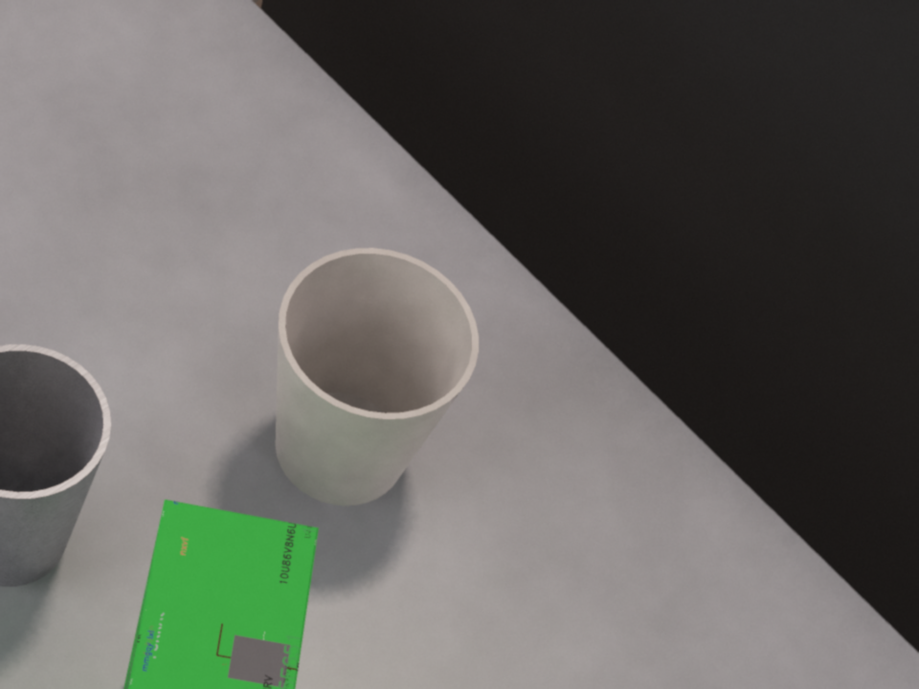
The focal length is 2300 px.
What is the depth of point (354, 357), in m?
1.078
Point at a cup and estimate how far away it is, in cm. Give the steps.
Location: (369, 361)
Edge pixels: (278, 374), (467, 379)
Size in the image = √((467 - 278)² + (379 - 374)²) = 189 px
Actual size ≈ 8.3 cm
Depth = focal length · actual size / size in the image = 2300 · 8.3 / 189 = 101.0 cm
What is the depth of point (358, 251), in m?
1.024
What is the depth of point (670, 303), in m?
1.335
